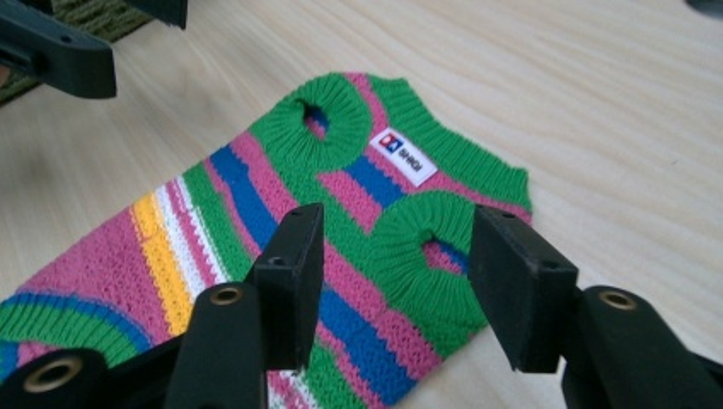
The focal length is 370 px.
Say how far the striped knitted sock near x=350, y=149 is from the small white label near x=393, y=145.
about 2.4 cm
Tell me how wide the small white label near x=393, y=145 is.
about 1.4 cm
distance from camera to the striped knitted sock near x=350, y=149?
about 20.0 cm
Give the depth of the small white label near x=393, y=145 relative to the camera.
about 19.1 cm
